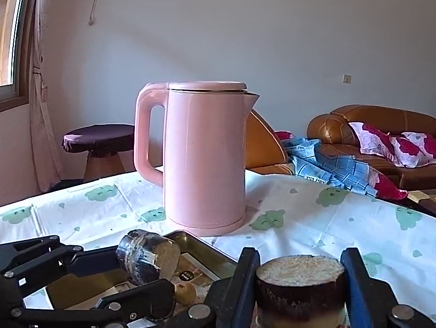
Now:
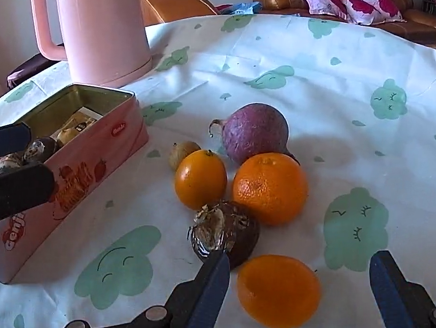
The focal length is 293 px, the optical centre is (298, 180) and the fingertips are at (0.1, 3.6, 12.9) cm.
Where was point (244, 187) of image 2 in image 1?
out of view
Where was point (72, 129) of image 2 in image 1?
[180, 277]
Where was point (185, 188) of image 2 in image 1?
out of view
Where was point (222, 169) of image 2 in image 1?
out of view
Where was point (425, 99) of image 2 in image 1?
out of view
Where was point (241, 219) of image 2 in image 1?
out of view
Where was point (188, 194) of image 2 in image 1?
out of view
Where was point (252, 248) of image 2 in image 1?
out of view
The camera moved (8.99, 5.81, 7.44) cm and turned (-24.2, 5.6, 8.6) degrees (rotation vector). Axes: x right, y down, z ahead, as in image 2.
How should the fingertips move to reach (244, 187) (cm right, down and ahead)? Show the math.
Match in image 1: out of view, so can't triangulate
Estimated depth ≈ 16.9 cm
Right of the camera = (x − centre x) × depth ÷ focal length = (244 − 298) × 16.9 ÷ 293 = -3.1 cm
Down from the camera = (y − centre y) × depth ÷ focal length = (187 − 180) × 16.9 ÷ 293 = 0.4 cm
From the fingertips = (right, down, depth) − fingertips = (-3.1, 0.4, 16.9) − (0.1, 3.6, 12.9) = (-3.2, -3.2, 4.0) cm
Would the fingertips close on that exact spot? no
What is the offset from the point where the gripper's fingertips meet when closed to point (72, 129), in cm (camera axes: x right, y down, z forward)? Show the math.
Match in image 1: (180, 277)
Lens distortion: too large to triangulate
Estimated depth ≈ 22.5 cm
Right of the camera ≈ -22.6 cm
Down from the camera ≈ -5.1 cm
From the fingertips = (right, down, depth) − fingertips = (-22.6, -5.1, 22.5) − (0.1, 3.6, 12.9) = (-22.7, -8.7, 9.6) cm
Would the fingertips close on that exact spot? no
